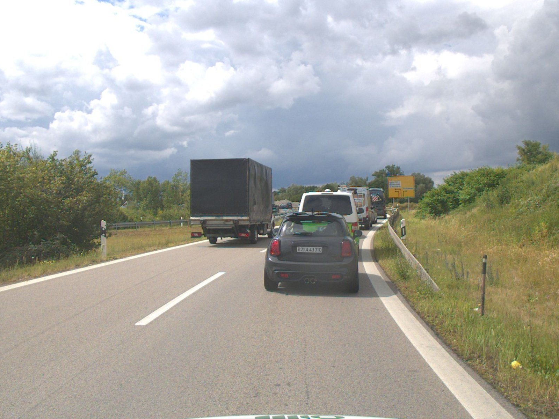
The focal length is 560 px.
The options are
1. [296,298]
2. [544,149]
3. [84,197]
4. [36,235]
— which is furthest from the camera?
[544,149]

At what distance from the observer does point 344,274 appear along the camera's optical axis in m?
9.85

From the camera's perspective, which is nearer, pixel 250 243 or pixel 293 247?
pixel 293 247

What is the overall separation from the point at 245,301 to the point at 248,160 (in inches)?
488

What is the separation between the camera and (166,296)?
9631 millimetres

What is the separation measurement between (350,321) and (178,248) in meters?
14.0

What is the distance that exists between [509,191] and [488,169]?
2668 centimetres

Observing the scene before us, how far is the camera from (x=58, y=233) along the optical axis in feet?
77.1

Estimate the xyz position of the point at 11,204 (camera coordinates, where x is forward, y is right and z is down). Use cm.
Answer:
(2058, -986, -18)

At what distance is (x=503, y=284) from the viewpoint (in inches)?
460

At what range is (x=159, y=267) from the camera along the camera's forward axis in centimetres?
1431

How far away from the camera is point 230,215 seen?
68.7 ft

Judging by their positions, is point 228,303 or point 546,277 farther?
point 546,277

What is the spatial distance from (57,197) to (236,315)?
59.2 feet

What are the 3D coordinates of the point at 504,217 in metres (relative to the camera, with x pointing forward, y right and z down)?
(26.87, 10.63, 0.34)

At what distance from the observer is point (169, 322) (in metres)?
7.50

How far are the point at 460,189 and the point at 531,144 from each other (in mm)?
16467

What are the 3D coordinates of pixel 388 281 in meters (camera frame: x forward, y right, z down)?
(11.83, 2.27, 1.43)

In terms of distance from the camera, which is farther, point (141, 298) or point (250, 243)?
point (250, 243)

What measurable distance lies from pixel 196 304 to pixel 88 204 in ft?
59.4

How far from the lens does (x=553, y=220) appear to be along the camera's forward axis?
20951mm

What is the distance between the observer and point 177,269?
45.9 ft

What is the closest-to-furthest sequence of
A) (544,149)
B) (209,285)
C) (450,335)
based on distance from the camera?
(450,335) < (209,285) < (544,149)
